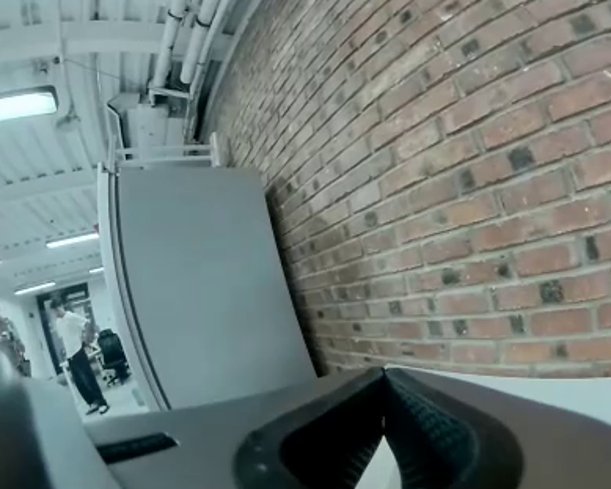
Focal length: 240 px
- Depth reading at point (362, 271)? Answer in cm. Just the number.
= 64.3
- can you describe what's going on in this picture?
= it's an indoor space with a big brick wall on the right and a tall, plain grey cabinet-like unit next to it. a person in a light top and dark trousers is standing in the background on the left, near a dark chair. dark gripper fingers show at the bottom, and pipes and strip lights run along the white ceiling.
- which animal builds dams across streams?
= the beaver
- farther from camera: the brick wall near (580, 142) or the grey cabinet near (203, 285)?
= grey cabinet
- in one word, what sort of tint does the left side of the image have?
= bluish
- Please determine how far apart the brick wall near (580, 142) and the grey cabinet near (203, 285) are. Answer in cm. Just the number.
= 95.9
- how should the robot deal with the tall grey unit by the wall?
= leave it where it is and steer the gripper around it, since it's far too big to grasp.
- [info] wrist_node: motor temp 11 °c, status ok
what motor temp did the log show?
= the log showed a motor temp of 11 °c.
